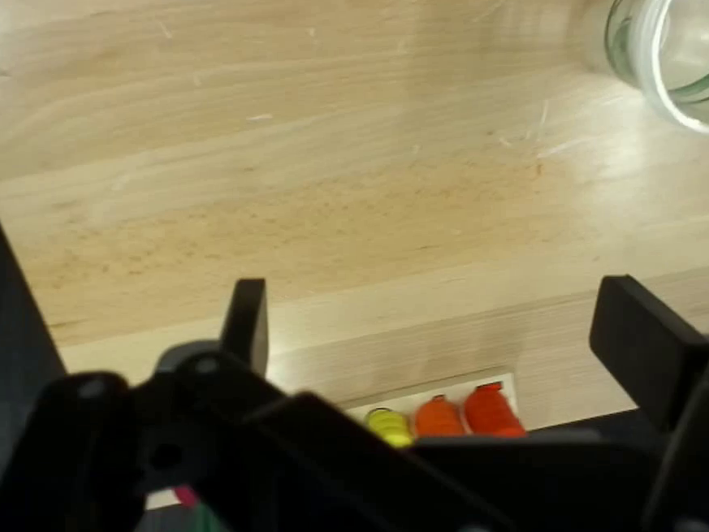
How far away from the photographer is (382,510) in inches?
2.81

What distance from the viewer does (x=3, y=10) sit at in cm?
37.0

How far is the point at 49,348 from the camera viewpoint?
4.711 feet

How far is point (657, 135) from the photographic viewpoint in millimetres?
434

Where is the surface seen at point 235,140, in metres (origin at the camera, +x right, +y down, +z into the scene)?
(-0.082, -0.086, 0.411)

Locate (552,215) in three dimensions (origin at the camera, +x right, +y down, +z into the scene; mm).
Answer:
(146, -37, 444)

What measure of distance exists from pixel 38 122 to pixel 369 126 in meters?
0.221

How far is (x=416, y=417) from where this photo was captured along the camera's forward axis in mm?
482

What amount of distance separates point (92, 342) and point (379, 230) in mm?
236

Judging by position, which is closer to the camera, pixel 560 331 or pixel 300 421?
pixel 300 421

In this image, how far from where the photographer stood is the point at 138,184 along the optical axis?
416 millimetres

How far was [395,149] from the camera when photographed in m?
0.416

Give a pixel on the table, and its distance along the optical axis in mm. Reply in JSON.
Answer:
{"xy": [304, 187], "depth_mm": 422}

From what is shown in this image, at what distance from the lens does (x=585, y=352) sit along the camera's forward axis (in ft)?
1.648

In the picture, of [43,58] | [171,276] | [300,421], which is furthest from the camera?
[171,276]

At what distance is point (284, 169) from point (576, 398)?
32.3 cm

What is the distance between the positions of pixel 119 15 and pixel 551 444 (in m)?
0.384

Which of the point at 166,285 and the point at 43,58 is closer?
the point at 43,58
